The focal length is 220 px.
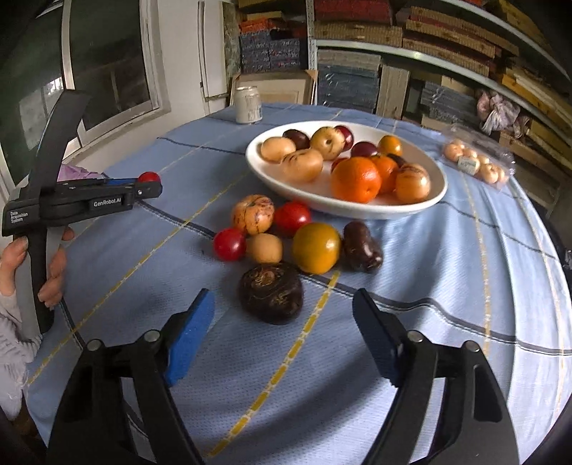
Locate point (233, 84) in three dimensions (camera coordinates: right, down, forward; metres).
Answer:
(-0.361, -1.114, 1.317)

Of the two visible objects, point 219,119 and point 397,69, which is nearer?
point 219,119

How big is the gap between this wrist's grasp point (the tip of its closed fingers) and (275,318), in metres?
0.016

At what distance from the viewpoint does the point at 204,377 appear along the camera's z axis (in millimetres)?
111

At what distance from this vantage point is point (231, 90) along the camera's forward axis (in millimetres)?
1336

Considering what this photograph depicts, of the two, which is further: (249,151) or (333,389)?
(249,151)

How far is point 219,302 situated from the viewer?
0.498 ft

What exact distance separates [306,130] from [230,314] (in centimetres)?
30.5

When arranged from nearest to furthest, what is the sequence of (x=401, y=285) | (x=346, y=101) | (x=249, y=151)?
(x=401, y=285) → (x=249, y=151) → (x=346, y=101)

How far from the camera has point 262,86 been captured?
1.229 m

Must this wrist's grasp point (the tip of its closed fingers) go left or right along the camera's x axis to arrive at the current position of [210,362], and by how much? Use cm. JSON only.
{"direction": "left", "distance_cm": 4.8}

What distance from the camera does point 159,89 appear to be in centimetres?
101.6

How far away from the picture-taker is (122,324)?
132mm

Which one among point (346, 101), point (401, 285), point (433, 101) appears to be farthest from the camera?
point (346, 101)

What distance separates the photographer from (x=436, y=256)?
0.546ft

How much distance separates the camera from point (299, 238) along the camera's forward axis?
0.517 ft

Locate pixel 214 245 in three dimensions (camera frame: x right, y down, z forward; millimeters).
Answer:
(-55, 8, 170)

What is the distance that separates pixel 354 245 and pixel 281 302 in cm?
6.3

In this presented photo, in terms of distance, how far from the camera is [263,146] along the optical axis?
26.7 centimetres

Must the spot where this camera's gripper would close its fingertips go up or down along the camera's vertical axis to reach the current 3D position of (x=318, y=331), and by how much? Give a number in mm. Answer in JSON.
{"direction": "down", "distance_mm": 27}

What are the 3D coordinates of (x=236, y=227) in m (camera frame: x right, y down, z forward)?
(-0.038, -0.007, 0.180)

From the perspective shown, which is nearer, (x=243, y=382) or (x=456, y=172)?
(x=243, y=382)

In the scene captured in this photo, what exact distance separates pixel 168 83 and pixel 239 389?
61.24 inches

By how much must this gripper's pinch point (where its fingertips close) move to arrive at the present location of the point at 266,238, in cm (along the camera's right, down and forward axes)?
(-1.3, -3.4, 3.4)

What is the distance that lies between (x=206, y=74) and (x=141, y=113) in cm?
53.3

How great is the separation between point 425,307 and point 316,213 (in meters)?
0.134

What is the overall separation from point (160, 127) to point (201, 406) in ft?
4.809
